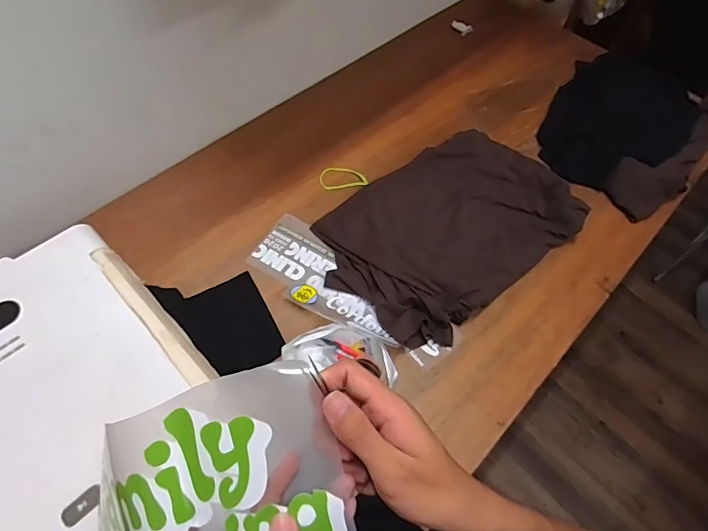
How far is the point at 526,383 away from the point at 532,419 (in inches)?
34.84

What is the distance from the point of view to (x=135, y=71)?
2.957ft

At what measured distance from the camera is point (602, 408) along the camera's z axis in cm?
159.9

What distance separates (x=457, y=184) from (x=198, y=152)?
631 mm

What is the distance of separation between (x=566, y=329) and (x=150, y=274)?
0.85 meters

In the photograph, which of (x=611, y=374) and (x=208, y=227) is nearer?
(x=208, y=227)

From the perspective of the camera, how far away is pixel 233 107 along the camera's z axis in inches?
41.83

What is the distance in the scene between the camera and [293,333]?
0.82m

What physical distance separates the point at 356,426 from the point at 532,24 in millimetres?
1499

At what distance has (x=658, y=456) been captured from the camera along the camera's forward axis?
1523 mm

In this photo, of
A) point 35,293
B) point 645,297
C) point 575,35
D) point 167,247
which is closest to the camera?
point 35,293

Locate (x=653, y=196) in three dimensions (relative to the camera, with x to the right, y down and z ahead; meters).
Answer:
(0.705, -0.162, 1.022)

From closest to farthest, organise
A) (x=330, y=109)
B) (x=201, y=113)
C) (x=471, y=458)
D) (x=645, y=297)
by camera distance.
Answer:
(x=471, y=458), (x=201, y=113), (x=330, y=109), (x=645, y=297)

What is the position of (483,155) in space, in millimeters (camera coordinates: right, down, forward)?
(314, -268, 1055)

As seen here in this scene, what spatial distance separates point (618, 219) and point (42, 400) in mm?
1139

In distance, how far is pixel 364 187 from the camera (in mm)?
1000

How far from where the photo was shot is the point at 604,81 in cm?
126.2

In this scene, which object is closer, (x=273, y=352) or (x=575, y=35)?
(x=273, y=352)

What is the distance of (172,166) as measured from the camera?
1053mm

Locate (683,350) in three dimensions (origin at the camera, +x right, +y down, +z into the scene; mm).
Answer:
(1314, 338, 1731)

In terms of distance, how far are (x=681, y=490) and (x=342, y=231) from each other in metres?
1.52

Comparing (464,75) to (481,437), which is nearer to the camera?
(481,437)

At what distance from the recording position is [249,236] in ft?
3.10
